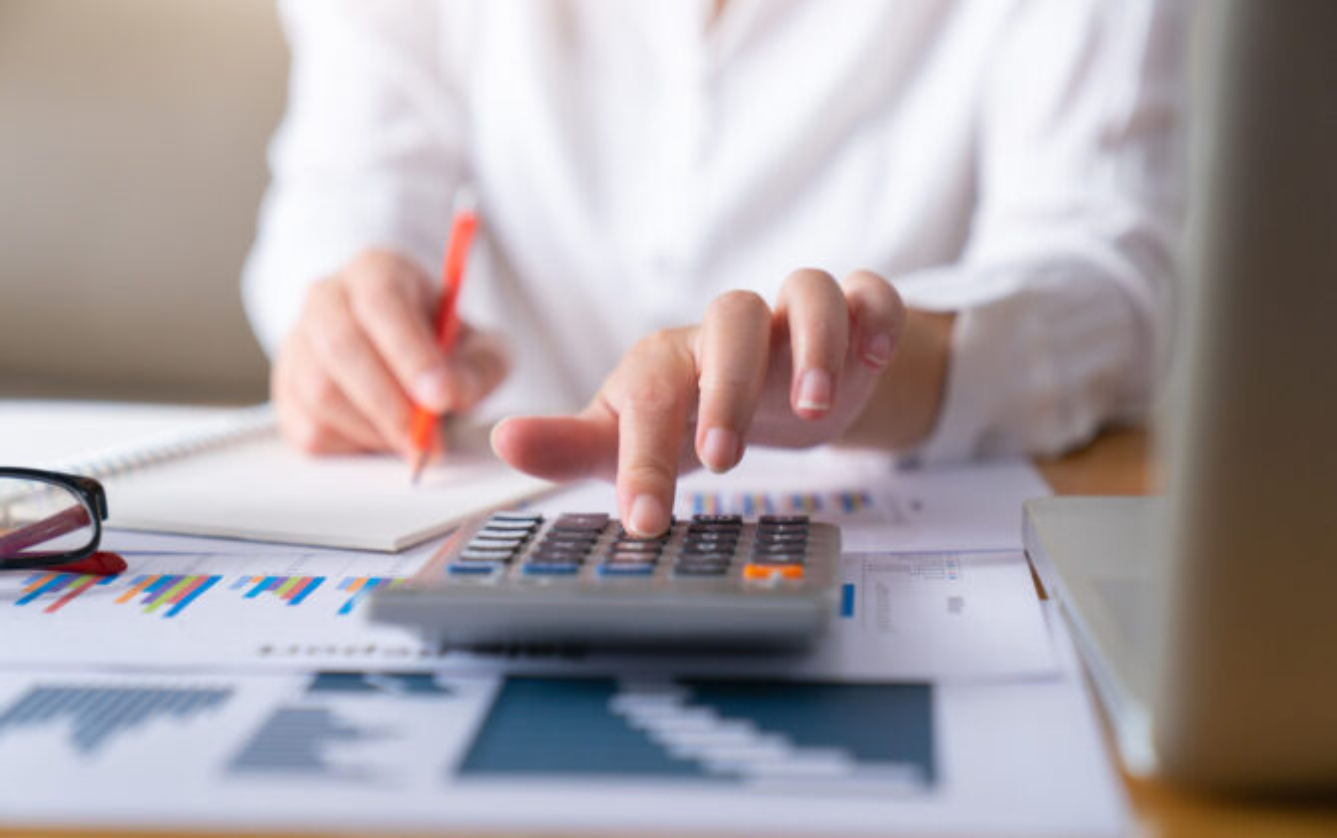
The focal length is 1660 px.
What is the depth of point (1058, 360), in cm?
70.5
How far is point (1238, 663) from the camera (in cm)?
34.9
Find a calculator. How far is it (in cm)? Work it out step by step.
Position in the image: (625, 585)
Edge pixels: (374, 597), (837, 577)
Span in pixels = √((837 − 374)² + (597 − 577)²) = 463 px
Actual span ≈ 11.8 cm
Depth = focal length × actual span / span in pixels = 1660 × 11.8 / 463 = 42.3 cm
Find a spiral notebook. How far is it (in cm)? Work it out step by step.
Position in the image: (292, 485)
Edge pixels: (48, 465), (543, 489)
Span in pixels = √((543 − 48)² + (489 − 465)²) = 496 px
Actual span ≈ 18.4 cm
Depth = focal length × actual span / span in pixels = 1660 × 18.4 / 496 = 61.6 cm
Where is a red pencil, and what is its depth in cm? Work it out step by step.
Position in the image: (445, 314)
Edge pixels: (416, 481), (467, 190)
Span in pixels = √((467 − 416)² + (481 − 190)²) = 295 px
Actual span ≈ 13.0 cm
Depth = focal length × actual span / span in pixels = 1660 × 13.0 / 295 = 73.2 cm
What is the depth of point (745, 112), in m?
0.887
